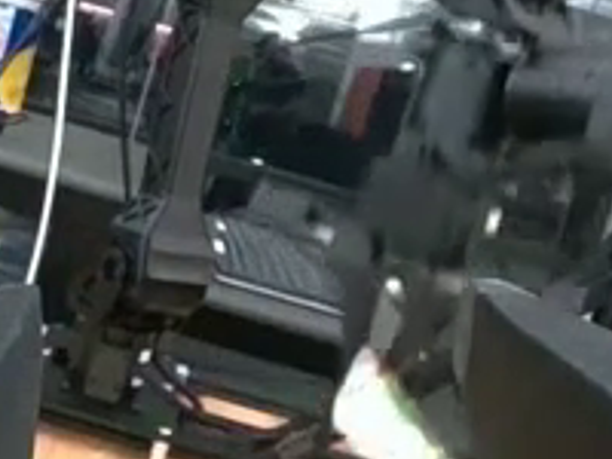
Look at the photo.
Out of the spot at pixel (x=439, y=319) and the spot at pixel (x=78, y=445), the one further from the camera is the spot at pixel (x=78, y=445).
In this image, the depth of the spot at pixel (x=497, y=377) is roughly 4 inches.
The camera sees the spot at pixel (x=120, y=295) at a depth of 29 inches.
Looking through the camera, the spot at pixel (x=491, y=405) is about 4 inches away.
The camera is separated from the spot at pixel (x=10, y=133) by 47 inches.
The spot at pixel (x=19, y=22) lies at roughly 54 inches from the camera.
